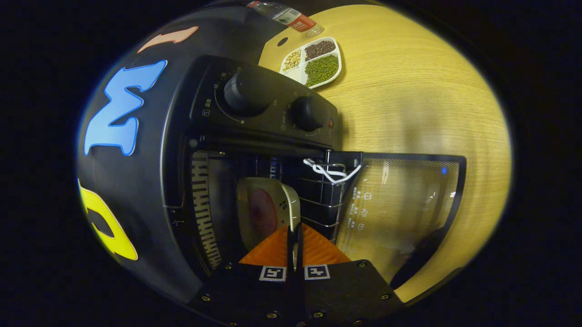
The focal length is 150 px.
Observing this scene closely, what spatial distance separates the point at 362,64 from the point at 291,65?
0.525 feet

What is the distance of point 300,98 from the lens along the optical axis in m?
0.120

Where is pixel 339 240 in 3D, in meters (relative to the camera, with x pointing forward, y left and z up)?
(0.192, -0.073, -0.130)

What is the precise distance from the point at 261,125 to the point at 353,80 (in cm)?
17.2

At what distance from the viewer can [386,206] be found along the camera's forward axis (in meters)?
0.144

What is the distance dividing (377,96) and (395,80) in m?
0.042

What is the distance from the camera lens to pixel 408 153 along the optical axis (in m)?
0.126

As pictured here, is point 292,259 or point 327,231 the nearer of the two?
point 292,259

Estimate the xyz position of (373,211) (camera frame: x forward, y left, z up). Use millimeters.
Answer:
(156, -103, -64)

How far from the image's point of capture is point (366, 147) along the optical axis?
0.550 feet

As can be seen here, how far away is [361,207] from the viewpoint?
0.557ft

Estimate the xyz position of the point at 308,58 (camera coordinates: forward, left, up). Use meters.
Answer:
(0.206, -0.030, 0.239)

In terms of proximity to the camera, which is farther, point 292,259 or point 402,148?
point 402,148

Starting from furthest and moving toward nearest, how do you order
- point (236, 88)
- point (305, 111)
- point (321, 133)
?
point (321, 133), point (305, 111), point (236, 88)

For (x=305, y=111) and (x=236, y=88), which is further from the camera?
(x=305, y=111)

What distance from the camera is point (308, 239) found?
0.109 meters

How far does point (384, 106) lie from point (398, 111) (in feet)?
0.065

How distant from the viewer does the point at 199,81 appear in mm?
64

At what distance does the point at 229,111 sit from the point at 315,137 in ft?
0.296

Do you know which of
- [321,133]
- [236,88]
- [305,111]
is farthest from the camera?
[321,133]

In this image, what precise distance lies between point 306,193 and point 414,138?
0.154 m

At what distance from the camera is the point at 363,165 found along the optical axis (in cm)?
16.9

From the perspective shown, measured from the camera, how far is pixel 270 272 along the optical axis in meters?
0.059
